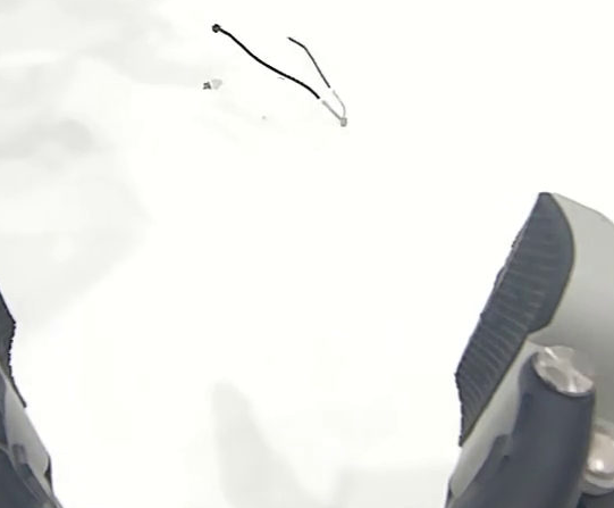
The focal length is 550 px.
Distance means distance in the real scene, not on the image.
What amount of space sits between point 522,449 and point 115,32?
424 millimetres

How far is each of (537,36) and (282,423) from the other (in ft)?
0.915

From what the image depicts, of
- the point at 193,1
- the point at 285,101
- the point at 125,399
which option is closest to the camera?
the point at 125,399

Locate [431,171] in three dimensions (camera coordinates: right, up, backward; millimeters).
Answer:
(69, 46, -310)

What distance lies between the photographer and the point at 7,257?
319 mm

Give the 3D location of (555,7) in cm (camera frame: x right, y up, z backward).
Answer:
(16.8, 16.4, -35.7)

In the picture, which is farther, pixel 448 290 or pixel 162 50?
pixel 162 50

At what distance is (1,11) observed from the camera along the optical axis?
17.49 inches

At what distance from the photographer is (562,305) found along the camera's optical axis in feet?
0.282

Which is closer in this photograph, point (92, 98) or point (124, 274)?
point (124, 274)

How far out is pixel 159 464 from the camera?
0.849 ft

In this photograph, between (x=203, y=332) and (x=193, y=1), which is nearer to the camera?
(x=203, y=332)

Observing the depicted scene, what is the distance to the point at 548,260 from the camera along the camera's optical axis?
0.094 meters

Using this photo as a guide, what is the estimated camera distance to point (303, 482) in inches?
9.78

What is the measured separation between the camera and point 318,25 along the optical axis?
0.379 m

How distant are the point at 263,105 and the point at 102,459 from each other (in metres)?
0.214

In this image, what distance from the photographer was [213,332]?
0.282 m

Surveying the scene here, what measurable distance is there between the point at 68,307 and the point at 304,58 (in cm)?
21.4

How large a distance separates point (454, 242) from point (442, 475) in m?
0.106

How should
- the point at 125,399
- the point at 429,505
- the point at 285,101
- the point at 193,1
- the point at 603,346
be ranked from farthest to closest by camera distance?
the point at 193,1
the point at 285,101
the point at 125,399
the point at 429,505
the point at 603,346

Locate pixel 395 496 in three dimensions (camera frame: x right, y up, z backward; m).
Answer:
(0.035, -0.095, -0.243)

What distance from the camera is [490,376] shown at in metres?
0.097

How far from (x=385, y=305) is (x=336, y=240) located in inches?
1.67
